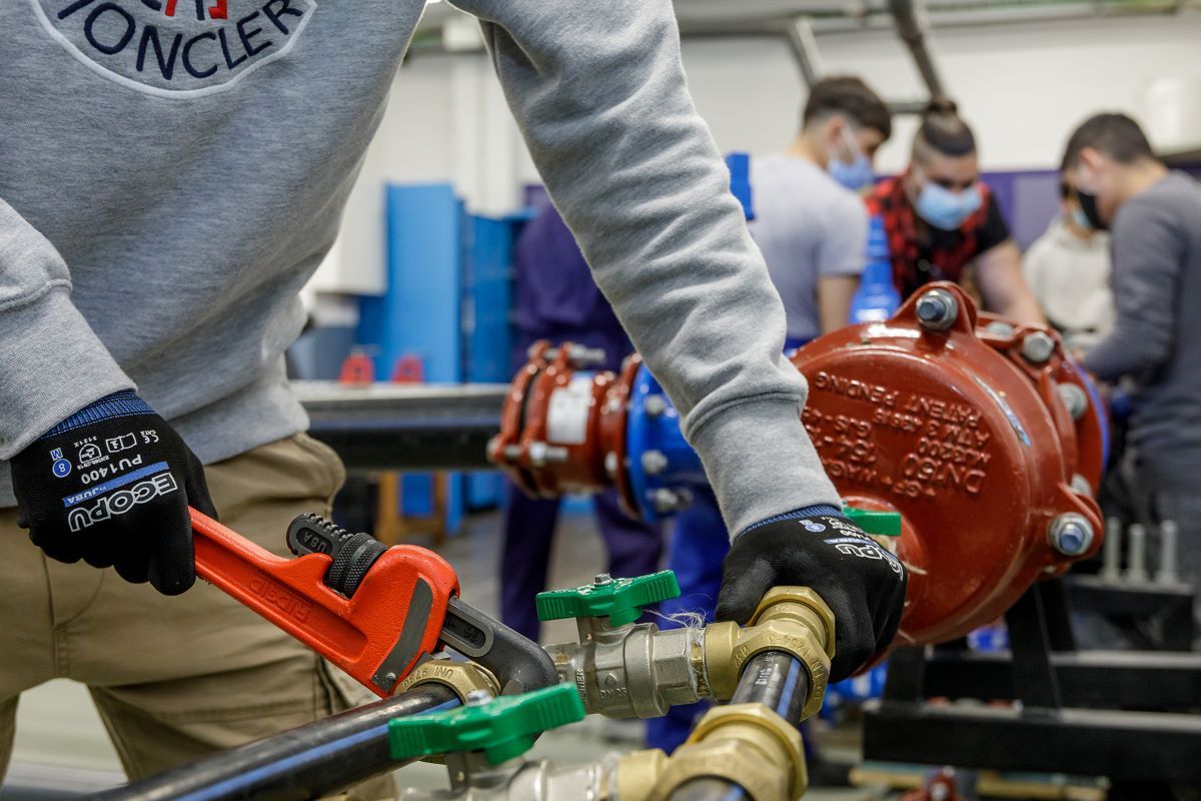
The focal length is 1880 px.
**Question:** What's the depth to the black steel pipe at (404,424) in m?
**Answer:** 2.96 m

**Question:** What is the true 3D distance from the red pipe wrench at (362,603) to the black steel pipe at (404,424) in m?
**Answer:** 1.42 m

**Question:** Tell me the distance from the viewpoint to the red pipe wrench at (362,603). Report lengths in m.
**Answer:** 1.55 m

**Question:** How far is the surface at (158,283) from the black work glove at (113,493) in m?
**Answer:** 0.28 m

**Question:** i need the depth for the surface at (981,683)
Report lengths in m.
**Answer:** 2.51 m

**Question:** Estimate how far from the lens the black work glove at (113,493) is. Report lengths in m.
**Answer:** 1.50 m

